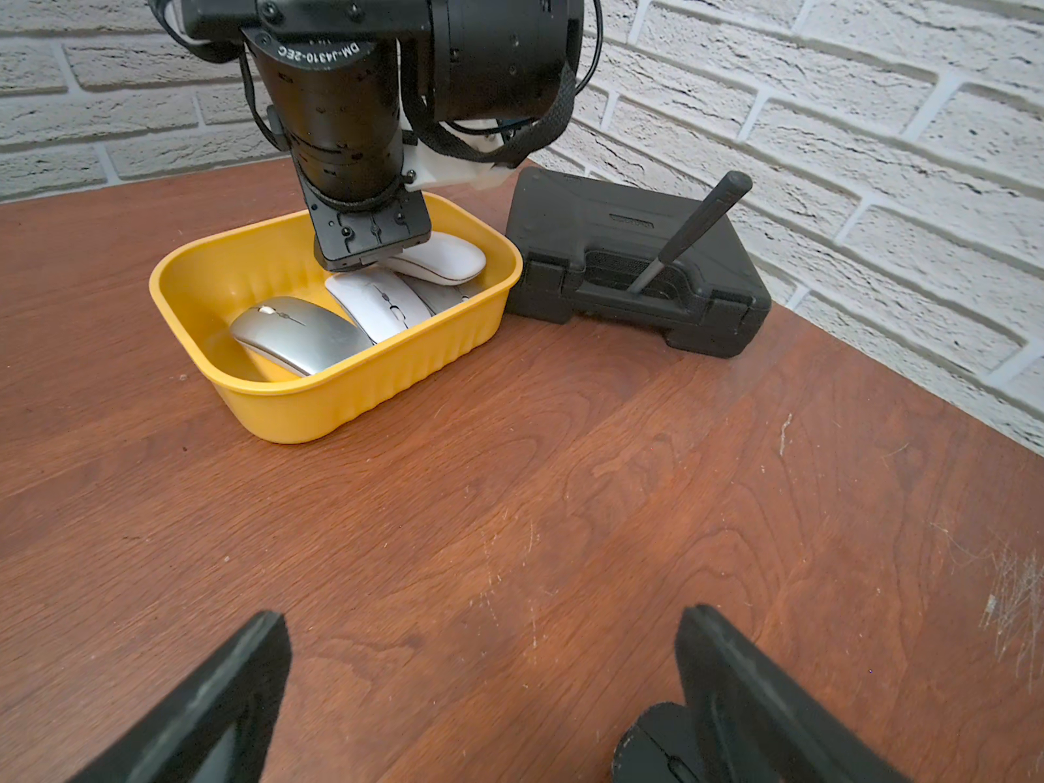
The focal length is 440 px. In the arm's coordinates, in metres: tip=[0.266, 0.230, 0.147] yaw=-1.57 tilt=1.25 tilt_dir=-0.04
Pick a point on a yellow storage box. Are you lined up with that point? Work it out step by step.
Yellow storage box: pixel (355, 406)
Where the gripper would land if lowered vertically: (446, 747)
Offset right in the image ≈ -0.073 m
Offset up in the image ≈ 0.162 m
Image right, in the arm's axes = (cos(yaw), sin(yaw)) = (cos(-1.57), sin(-1.57)) = (0.001, -1.000)
Image up, in the arm's axes = (-sin(yaw), cos(yaw)) = (1.000, 0.001)
Move = offset right × image right + offset up × image up = -0.073 × (0.001, -1.000) + 0.162 × (1.000, 0.001) = (0.162, 0.073) m
Goal = tip + move = (0.266, 0.230) + (0.162, 0.073) = (0.428, 0.303) m
Distance to move = √(0.162² + 0.073²) = 0.178 m
Lined up (within 0.02 m)? 0.178 ≥ 0.02, so no
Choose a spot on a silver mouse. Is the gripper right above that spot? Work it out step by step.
Silver mouse: pixel (301, 332)
Where the gripper would land if lowered vertically: (446, 747)
Offset right in the image ≈ -0.124 m
Offset up in the image ≈ 0.219 m
Image right, in the arm's axes = (cos(yaw), sin(yaw)) = (cos(-1.57), sin(-1.57)) = (0.001, -1.000)
Image up, in the arm's axes = (-sin(yaw), cos(yaw)) = (1.000, 0.001)
Move = offset right × image right + offset up × image up = -0.124 × (0.001, -1.000) + 0.219 × (1.000, 0.001) = (0.219, 0.124) m
Goal = tip + move = (0.266, 0.230) + (0.219, 0.124) = (0.485, 0.354) m
Distance to move = √(0.219² + 0.124²) = 0.252 m
Lined up (within 0.02 m)? 0.252 ≥ 0.02, so no
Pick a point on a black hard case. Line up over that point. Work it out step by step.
Black hard case: pixel (632, 265)
Where the gripper would land if lowered vertically: (446, 747)
Offset right in the image ≈ 0.141 m
Offset up in the image ≈ 0.324 m
Image right, in the arm's axes = (cos(yaw), sin(yaw)) = (cos(-1.57), sin(-1.57)) = (0.001, -1.000)
Image up, in the arm's axes = (-sin(yaw), cos(yaw)) = (1.000, 0.001)
Move = offset right × image right + offset up × image up = 0.141 × (0.001, -1.000) + 0.324 × (1.000, 0.001) = (0.324, -0.141) m
Goal = tip + move = (0.266, 0.230) + (0.324, -0.141) = (0.590, 0.089) m
Distance to move = √(0.324² + (-0.141)²) = 0.353 m
Lined up already (within 0.02 m)? 0.353 ≥ 0.02, so no
